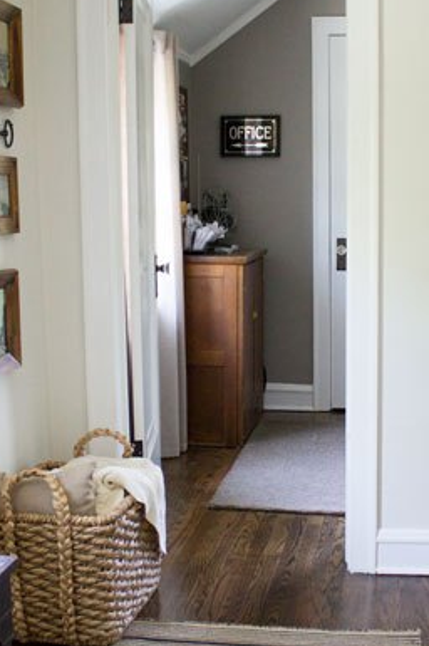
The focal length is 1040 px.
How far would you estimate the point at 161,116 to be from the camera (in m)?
4.71

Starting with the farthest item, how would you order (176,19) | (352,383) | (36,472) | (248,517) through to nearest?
1. (176,19)
2. (248,517)
3. (352,383)
4. (36,472)

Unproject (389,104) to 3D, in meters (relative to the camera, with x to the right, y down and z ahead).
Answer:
(0.55, -0.68, 3.29)

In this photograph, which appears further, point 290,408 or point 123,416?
point 290,408

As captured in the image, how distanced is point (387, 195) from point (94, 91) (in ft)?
3.23

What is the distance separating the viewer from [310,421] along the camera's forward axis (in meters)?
5.71

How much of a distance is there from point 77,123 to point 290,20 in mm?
2767

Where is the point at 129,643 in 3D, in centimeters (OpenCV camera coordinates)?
(-24, 90, 293)

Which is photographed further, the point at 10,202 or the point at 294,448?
the point at 294,448

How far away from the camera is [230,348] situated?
509 cm

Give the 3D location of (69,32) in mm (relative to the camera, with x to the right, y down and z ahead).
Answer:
(-456, -913, 3354)

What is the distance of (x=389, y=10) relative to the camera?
3.26 m

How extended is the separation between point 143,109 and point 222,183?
194 cm

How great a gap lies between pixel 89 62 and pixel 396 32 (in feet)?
3.17

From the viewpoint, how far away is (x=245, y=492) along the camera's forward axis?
436 centimetres

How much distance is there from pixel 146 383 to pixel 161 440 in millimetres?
980

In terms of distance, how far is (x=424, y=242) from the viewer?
10.9 ft

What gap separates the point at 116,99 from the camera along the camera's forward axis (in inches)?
134

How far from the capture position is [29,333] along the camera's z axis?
3.33 metres

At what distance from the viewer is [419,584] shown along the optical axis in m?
3.36

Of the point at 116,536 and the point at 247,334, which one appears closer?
the point at 116,536

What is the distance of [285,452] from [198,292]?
0.88m

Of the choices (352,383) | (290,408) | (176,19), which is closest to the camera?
(352,383)
